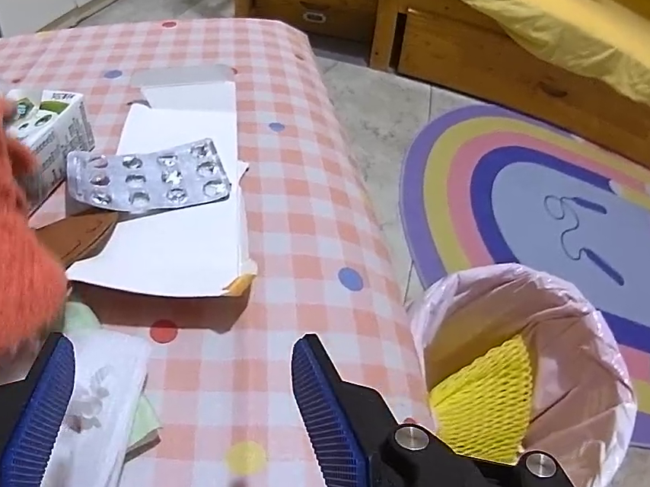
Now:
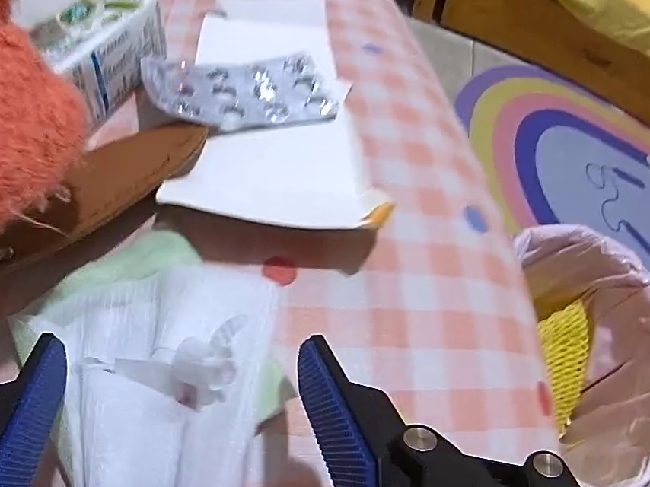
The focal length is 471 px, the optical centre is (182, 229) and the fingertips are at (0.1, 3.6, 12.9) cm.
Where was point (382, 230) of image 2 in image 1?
[252, 295]
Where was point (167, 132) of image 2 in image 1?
[83, 219]
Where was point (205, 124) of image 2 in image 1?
[114, 210]
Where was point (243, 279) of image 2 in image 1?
[128, 339]
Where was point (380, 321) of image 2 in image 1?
[244, 370]
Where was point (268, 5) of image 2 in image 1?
[185, 93]
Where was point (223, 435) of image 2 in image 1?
[99, 452]
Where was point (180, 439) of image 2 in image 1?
[70, 454]
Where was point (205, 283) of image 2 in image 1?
[96, 342]
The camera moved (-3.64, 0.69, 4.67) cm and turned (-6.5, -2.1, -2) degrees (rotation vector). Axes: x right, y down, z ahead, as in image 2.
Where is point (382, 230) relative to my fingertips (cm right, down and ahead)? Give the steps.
In image 1: (252, 295)
Lens distortion: too large to triangulate
Depth ≈ 17.3 cm
Right of the camera ≈ 7.9 cm
Down from the camera ≈ 0.0 cm
Offset = (right, down, depth) - fingertips = (7.9, 0.0, 17.3) - (0.1, 3.6, 12.9) = (7.8, -3.6, 4.4) cm
Between the fingers? no
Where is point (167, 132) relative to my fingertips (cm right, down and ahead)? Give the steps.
In image 1: (83, 219)
Lens distortion: small
Corrected for the turn = (83, 219) rotated by (6.5, 2.1, 2) degrees = (101, 162)
Parallax in x = 101 - 167 = -66 px
Pixels from centre = 101 - 182 = -81 px
Depth = (focal length * move right - pixels from centre * move ahead) / parallax = (471 * (-3.64) - (-81) * 4.67) / (-66) = (-1714.44 - (-378.27)) / (-66) = -1336.17 / (-66) = 20.2 cm
Right of the camera = (x - centre x) * depth / focal length = (167 - 182) * 20.2 / 471 = -0.6 cm
Down from the camera = (y - centre y) * depth / focal length = (132 - 229) * 20.2 / 471 = -4.2 cm
Offset = (right, down, depth) - fingertips = (-0.6, -4.2, 20.2) - (0.1, 3.6, 12.9) = (-0.7, -7.8, 7.3) cm
Between the fingers? no
